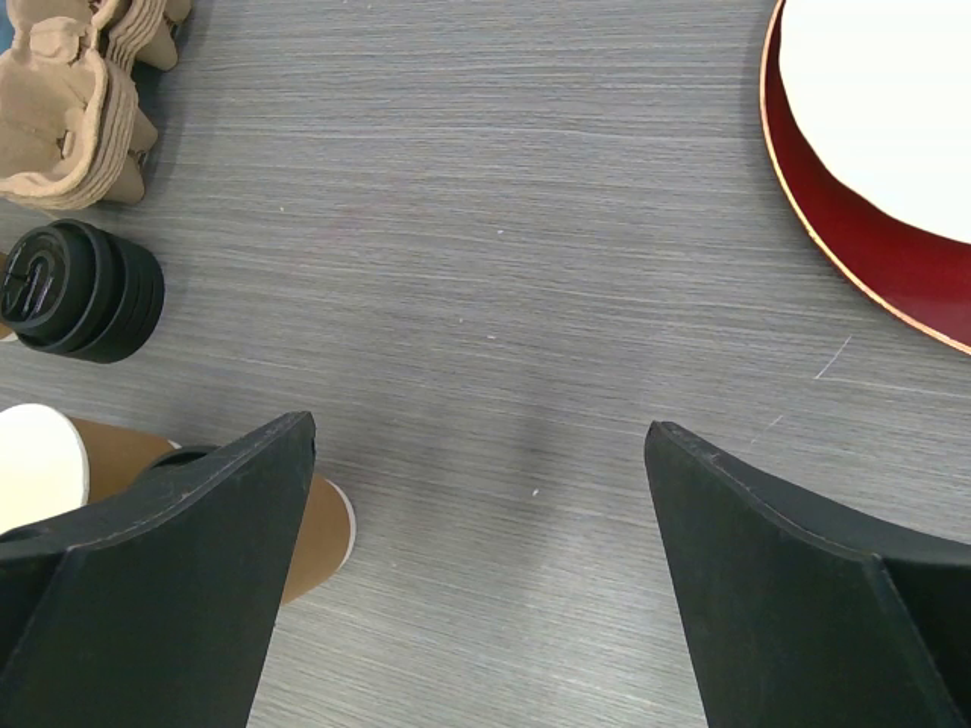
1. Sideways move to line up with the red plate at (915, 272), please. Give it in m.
It's 0.204 meters to the right.
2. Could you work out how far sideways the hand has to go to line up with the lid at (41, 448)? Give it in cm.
About 22.4 centimeters to the left, I think.
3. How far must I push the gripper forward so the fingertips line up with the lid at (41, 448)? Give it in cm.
Estimated 7.5 centimeters.
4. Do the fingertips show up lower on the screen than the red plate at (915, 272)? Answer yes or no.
Yes.
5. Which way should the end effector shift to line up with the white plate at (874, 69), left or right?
I'd say right.
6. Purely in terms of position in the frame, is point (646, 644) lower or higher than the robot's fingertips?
Point (646, 644) is lower in the frame.
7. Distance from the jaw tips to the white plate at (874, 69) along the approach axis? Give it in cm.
Roughly 21.5 centimeters ahead of the tips.
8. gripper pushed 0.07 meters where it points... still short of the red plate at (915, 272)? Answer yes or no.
Yes
